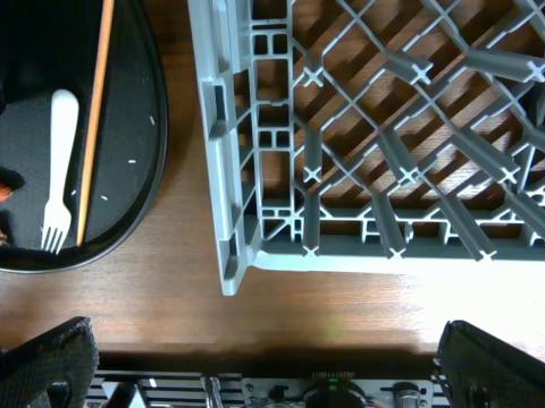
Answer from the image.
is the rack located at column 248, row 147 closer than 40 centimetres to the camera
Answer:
yep
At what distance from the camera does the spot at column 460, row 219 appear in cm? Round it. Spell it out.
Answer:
twenty-six centimetres
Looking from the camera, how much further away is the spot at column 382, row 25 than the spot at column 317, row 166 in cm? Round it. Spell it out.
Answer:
four centimetres
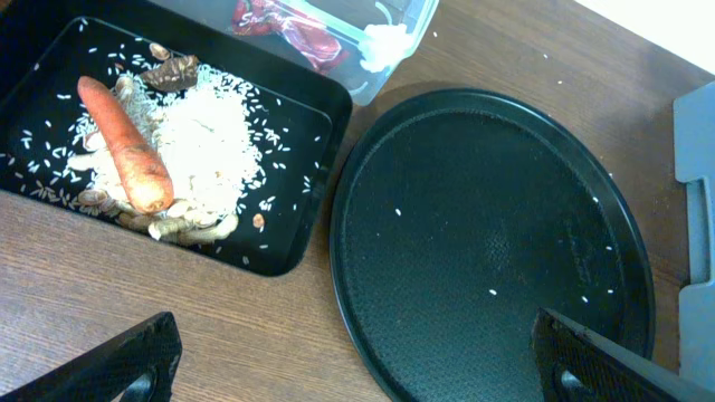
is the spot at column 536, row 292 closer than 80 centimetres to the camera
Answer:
yep
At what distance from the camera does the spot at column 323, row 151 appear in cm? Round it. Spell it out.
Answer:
thirty-five centimetres
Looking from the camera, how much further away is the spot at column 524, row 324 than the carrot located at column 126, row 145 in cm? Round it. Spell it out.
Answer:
nine centimetres
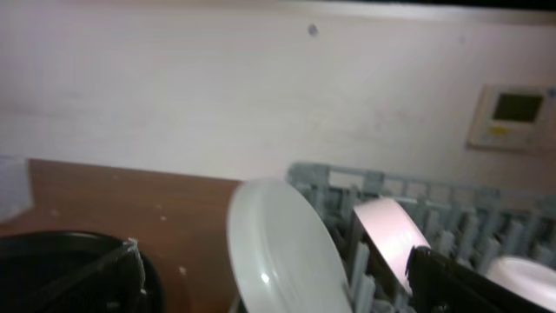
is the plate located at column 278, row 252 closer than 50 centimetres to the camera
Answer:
yep
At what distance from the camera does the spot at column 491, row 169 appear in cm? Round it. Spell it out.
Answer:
fifty-nine centimetres
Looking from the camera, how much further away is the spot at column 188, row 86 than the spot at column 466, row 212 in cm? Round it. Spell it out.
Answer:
fourteen centimetres
